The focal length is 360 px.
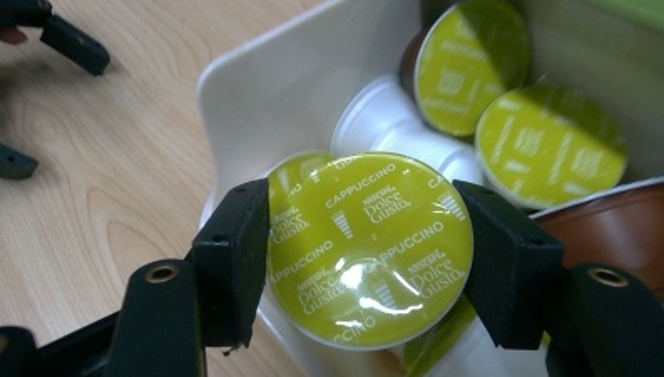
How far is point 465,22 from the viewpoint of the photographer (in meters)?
0.142

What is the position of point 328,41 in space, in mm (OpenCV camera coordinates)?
(-1, -53, 132)

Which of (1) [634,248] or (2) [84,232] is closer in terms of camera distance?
(1) [634,248]

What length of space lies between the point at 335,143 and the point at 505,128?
0.072 meters

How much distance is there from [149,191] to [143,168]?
0.062 ft

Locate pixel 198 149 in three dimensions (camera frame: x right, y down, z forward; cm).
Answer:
(-8.5, -2.5, 22.9)

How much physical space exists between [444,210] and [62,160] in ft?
0.776

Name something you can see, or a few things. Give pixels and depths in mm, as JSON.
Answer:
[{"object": "white tray", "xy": [253, 84], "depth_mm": 118}, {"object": "coffee capsule", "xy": [370, 247], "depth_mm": 82}, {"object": "brown capsule", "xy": [611, 222], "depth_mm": 109}]

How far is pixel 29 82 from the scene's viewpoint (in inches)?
10.08

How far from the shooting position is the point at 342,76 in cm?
14.8

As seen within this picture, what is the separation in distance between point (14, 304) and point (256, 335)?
0.119 metres

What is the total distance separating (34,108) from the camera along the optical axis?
0.242 meters

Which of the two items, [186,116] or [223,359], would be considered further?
[186,116]

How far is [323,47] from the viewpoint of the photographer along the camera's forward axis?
0.132m

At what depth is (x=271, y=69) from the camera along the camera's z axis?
0.121m

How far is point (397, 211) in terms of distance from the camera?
0.275ft

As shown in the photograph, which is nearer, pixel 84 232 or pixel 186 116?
pixel 84 232

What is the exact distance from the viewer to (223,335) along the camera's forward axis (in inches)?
2.68
